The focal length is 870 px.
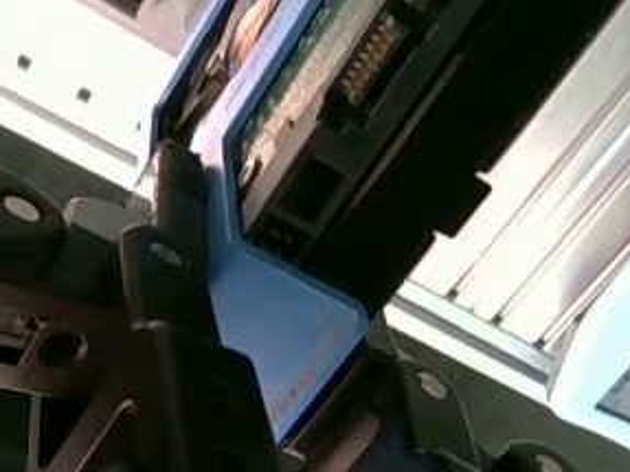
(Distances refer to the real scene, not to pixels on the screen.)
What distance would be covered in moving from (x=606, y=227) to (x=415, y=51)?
508mm

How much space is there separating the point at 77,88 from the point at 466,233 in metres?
0.264

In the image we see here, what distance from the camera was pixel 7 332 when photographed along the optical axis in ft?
0.333

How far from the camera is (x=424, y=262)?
1.939 feet

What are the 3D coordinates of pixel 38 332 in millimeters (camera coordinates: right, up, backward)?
(-34, -12, -103)

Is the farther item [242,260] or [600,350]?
[600,350]

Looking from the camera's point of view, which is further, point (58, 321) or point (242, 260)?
point (242, 260)

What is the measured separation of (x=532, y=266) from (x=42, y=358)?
1.741 feet

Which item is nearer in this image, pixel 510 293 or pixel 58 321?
pixel 58 321

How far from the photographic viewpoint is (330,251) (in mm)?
132

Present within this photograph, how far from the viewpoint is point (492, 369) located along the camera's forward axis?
2.098 ft

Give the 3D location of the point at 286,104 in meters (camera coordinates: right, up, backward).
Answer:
(-0.005, 0.021, -0.142)

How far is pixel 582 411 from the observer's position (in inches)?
24.11

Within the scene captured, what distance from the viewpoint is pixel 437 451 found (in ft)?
0.371

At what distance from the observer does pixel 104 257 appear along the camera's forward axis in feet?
0.375

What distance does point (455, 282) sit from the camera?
1.980 feet

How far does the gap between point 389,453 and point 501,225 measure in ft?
1.592

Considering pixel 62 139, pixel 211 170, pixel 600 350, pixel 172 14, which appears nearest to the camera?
pixel 211 170

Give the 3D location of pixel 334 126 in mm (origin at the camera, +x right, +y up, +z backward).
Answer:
(2, 15, -126)

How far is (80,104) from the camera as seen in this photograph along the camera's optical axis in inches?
20.33

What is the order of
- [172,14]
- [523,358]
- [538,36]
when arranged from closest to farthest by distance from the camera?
[538,36]
[172,14]
[523,358]

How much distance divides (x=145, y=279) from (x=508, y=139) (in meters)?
0.055
